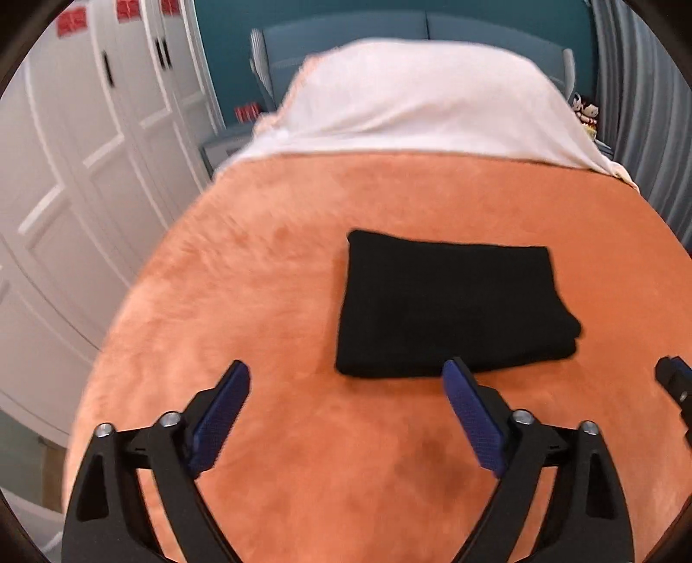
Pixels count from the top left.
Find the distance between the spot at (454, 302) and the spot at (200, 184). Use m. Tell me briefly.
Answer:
1.572 m
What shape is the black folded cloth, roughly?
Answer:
Roughly rectangular
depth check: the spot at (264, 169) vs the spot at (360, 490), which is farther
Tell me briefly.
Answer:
The spot at (264, 169), I'd say.
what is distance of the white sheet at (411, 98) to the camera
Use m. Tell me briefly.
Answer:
0.605 m from the camera.
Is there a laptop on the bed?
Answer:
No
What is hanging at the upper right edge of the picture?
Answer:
A grey curtain
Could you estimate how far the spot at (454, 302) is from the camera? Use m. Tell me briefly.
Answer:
Roughly 0.282 m.
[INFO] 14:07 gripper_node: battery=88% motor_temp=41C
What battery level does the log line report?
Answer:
The log line reports a battery level of 88%.
